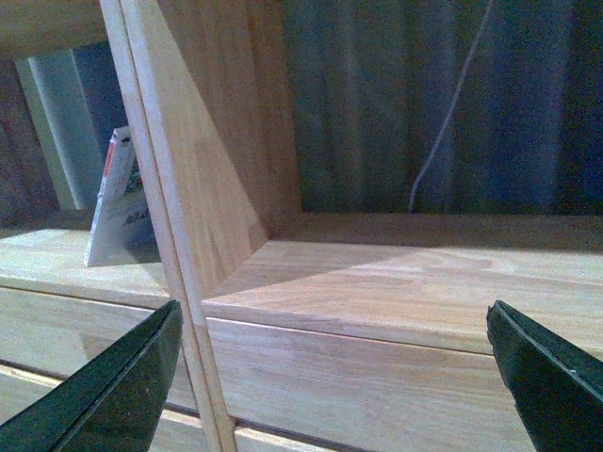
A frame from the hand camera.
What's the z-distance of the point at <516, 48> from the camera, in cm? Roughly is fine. 51 cm.
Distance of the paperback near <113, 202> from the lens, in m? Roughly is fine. 0.49 m.
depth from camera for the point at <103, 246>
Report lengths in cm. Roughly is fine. 52 cm.
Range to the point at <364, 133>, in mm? 629 mm.
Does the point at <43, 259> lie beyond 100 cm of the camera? No.
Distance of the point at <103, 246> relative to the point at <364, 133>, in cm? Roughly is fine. 44 cm.
